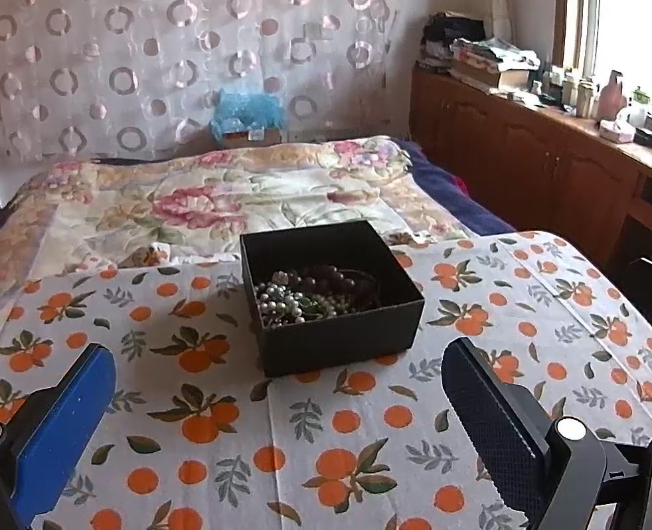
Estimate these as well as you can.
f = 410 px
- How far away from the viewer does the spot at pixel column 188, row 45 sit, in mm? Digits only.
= 1723
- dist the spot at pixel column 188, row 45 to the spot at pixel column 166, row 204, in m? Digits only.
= 1.097
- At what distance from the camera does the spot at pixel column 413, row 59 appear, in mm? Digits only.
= 2107
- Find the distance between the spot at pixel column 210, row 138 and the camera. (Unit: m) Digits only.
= 1.995
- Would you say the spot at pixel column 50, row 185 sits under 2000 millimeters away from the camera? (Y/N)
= Y
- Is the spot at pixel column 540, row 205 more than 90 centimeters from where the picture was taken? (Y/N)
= Y
